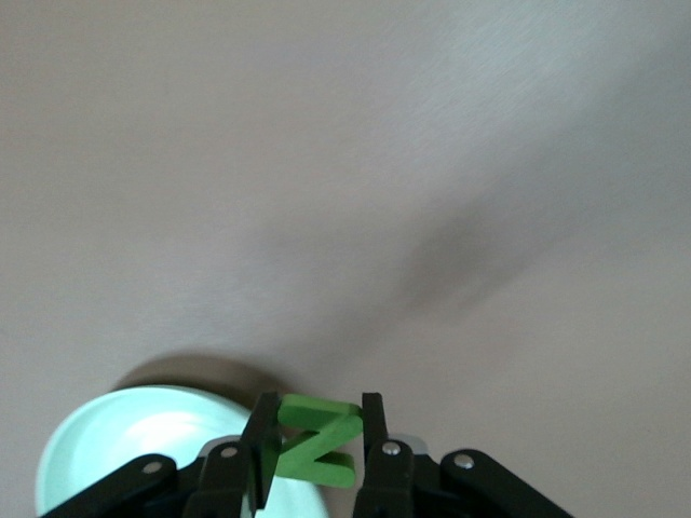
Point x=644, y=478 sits 9.4 inches from the camera.
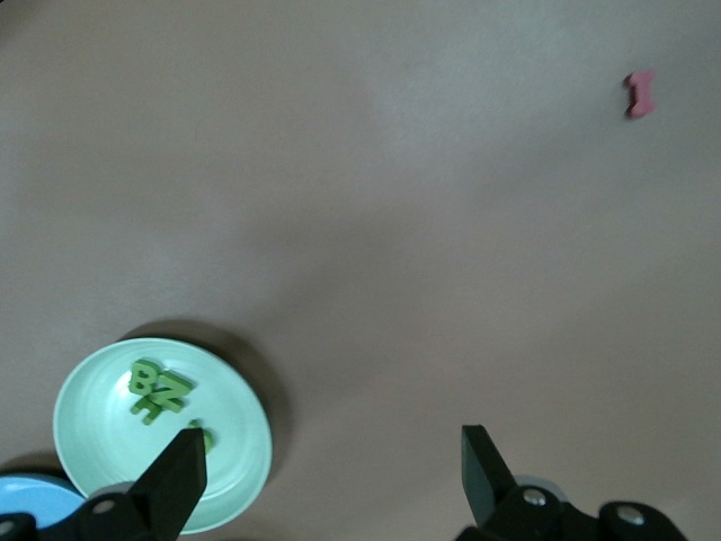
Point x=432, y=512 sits 16.9 inches from the camera.
